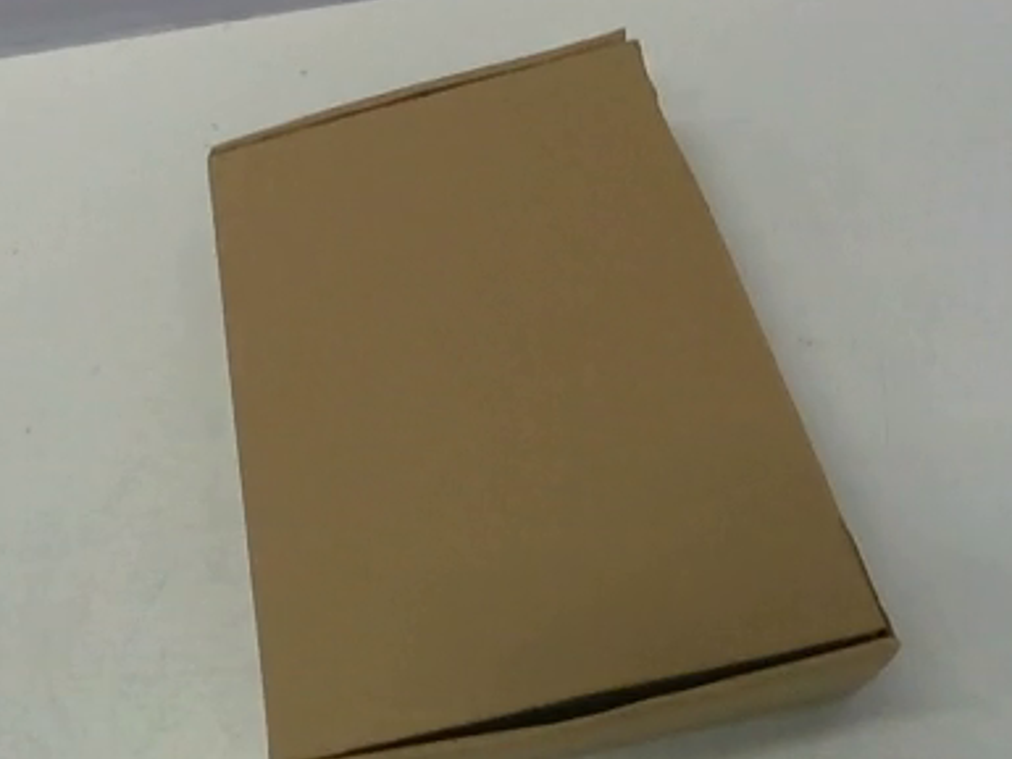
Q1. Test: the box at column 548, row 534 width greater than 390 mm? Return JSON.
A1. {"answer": false}

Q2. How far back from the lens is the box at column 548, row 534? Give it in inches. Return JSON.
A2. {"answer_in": 12.3}

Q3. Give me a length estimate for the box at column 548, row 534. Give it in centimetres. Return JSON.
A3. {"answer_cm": 25.0}

